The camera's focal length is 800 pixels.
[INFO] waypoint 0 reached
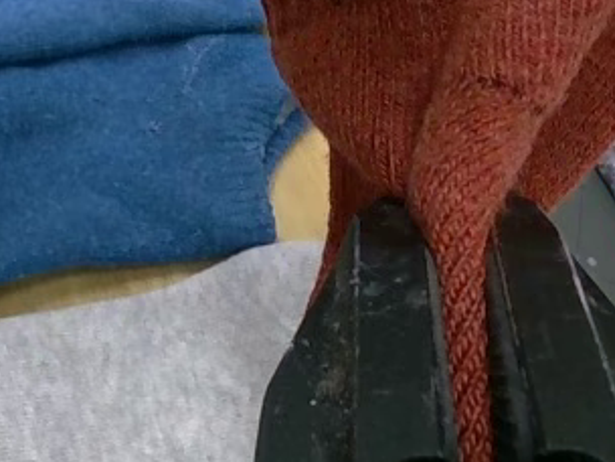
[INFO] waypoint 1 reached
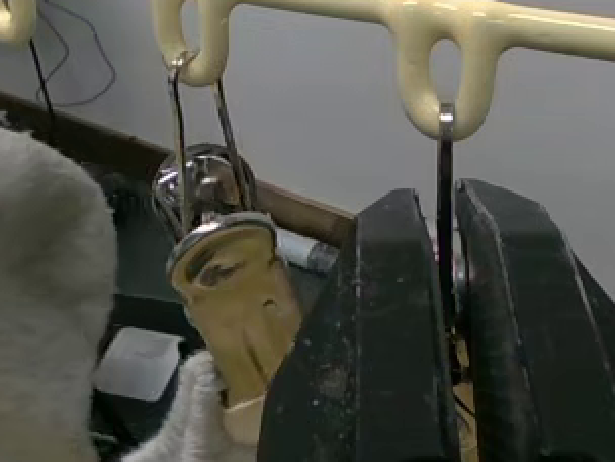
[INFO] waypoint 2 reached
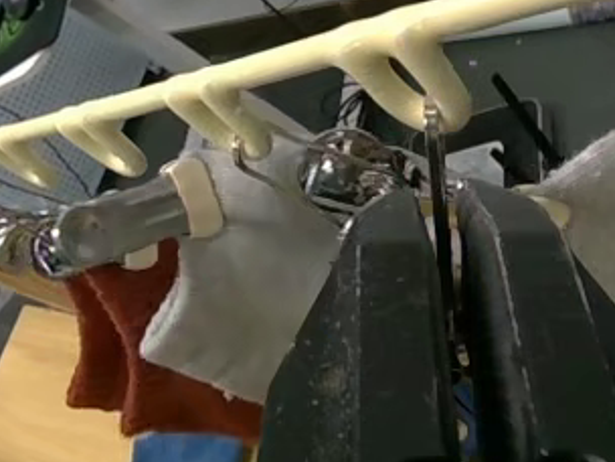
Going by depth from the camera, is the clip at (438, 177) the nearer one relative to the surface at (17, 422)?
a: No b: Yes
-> b
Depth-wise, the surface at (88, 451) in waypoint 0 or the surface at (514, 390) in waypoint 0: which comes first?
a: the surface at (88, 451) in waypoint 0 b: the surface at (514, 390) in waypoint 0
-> b
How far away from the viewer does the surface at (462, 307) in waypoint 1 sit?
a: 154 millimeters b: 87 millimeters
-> b
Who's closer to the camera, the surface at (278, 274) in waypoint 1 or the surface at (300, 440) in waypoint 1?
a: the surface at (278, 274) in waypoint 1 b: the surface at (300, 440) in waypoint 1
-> b
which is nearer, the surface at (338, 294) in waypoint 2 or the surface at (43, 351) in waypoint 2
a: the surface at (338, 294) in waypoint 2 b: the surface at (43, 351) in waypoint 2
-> a
